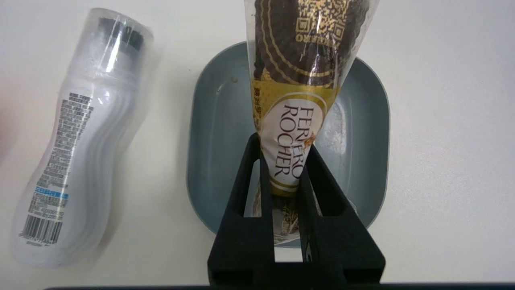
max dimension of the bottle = 0.155 meters
